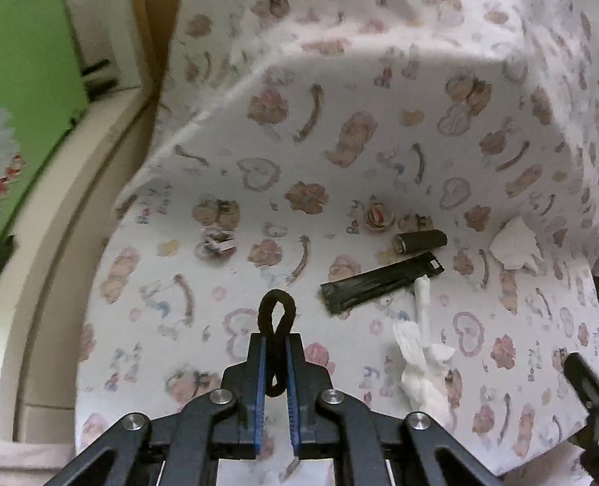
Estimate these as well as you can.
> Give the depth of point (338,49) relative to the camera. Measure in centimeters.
Approximately 13.9 centimeters
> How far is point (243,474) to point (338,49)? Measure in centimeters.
Approximately 25.8 centimeters
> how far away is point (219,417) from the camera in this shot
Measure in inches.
Approximately 2.5 inches
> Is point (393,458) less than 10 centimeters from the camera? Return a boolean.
True
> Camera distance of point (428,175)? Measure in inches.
Approximately 8.1 inches
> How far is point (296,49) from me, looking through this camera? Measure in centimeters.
Approximately 14.4 centimeters
